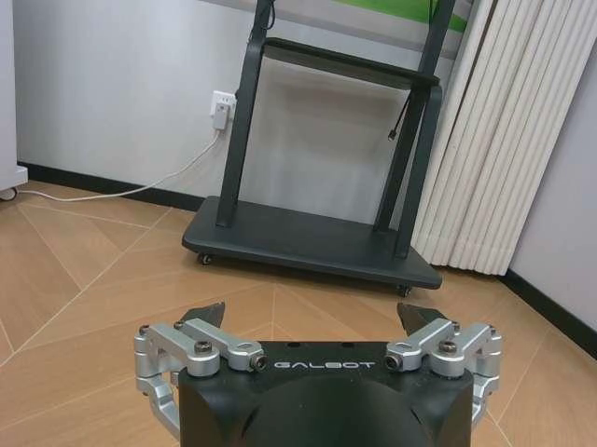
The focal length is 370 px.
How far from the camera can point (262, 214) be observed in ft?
3.923

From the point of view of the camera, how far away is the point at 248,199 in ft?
4.349

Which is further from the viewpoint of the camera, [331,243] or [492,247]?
[492,247]

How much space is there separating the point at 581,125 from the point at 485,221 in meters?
0.387

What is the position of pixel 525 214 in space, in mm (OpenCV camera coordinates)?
(770, -36, 1204)

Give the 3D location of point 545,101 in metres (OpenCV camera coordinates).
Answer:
(0.762, -0.379, 1.098)

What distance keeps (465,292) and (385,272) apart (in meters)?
0.373

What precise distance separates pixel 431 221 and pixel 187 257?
782 mm

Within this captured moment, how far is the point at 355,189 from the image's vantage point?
1.327 meters

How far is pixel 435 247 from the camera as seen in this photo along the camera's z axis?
1.227 meters

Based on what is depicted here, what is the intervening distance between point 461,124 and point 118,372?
1109 mm

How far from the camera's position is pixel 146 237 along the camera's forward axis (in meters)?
1.048

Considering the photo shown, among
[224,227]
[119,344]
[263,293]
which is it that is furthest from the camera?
[224,227]

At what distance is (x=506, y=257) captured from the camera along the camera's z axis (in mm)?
1249

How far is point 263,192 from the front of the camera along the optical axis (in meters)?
1.322

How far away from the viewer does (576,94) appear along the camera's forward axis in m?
1.121

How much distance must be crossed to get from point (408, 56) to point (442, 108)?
0.695 ft

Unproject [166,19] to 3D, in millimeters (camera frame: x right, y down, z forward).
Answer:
(-403, -656, 1148)

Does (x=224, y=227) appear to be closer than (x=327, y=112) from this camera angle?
Yes

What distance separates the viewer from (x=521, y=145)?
1.138 meters

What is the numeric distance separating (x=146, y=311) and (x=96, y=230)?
429 mm

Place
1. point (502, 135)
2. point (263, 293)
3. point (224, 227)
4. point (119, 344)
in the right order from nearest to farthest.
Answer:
point (119, 344)
point (263, 293)
point (224, 227)
point (502, 135)

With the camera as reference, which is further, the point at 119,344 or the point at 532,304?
the point at 532,304
